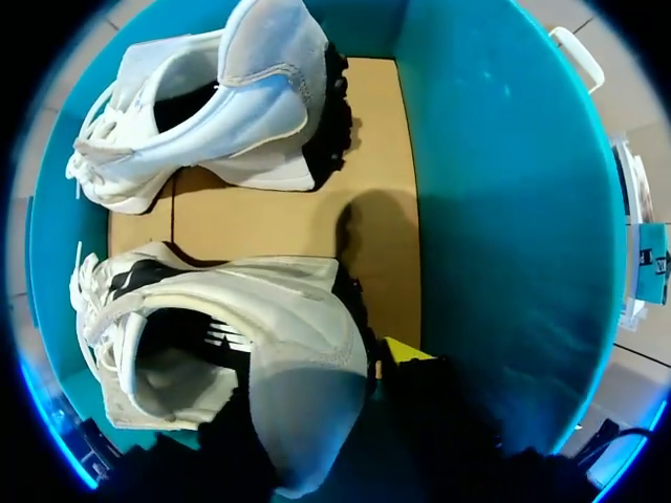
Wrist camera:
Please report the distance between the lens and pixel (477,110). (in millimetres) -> The z-distance from the camera to pixel (477,110) is 63 mm.
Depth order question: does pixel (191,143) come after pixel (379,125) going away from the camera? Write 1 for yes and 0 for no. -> 0
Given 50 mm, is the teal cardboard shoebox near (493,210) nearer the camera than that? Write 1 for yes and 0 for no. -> 0
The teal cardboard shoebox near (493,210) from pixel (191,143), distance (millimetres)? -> The real-world distance between the teal cardboard shoebox near (493,210) and pixel (191,143) is approximately 125 mm.
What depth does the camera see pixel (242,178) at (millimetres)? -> Judging by eye, pixel (242,178) is 131 mm from the camera.
